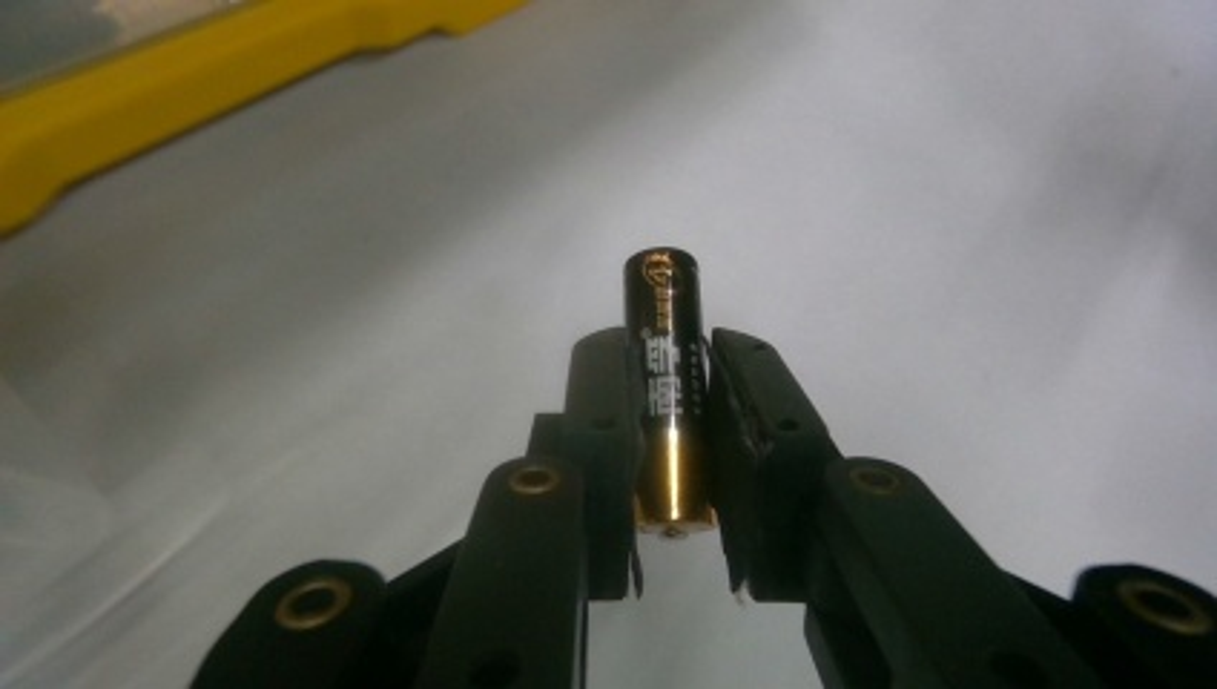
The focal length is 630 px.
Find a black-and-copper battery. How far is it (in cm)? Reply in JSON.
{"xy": [673, 512], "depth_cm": 8.6}
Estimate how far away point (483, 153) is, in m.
0.18
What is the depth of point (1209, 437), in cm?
19.5
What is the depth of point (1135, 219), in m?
0.23
